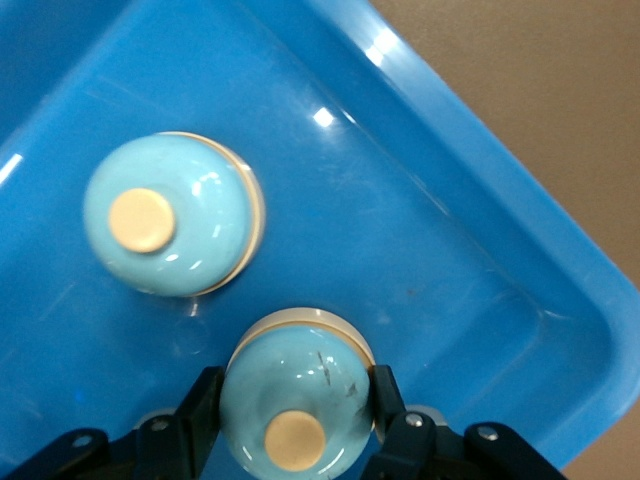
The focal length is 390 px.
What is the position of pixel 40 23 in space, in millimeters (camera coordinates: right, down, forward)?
(-99, -77, 135)

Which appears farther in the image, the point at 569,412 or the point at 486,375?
the point at 486,375

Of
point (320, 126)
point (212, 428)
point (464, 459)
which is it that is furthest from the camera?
point (320, 126)

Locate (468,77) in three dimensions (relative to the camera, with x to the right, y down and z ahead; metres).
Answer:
(0.060, -0.067, 0.157)

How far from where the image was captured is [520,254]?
0.145 metres

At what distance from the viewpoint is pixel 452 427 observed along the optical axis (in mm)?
167

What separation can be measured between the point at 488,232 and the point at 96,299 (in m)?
0.166

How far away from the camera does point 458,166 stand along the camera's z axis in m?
0.133

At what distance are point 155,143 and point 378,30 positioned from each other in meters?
0.084

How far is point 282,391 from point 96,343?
3.76 inches

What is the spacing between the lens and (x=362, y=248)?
163 mm

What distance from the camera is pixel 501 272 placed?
0.161 meters

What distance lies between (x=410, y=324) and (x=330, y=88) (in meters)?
0.103

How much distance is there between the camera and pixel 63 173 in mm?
160

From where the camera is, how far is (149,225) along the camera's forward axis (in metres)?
0.119

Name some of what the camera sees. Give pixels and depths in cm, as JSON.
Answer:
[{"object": "blue bell", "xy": [296, 400], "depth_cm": 12.7}]

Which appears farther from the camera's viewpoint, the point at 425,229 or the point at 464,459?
the point at 425,229

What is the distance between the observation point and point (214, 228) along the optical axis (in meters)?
0.130
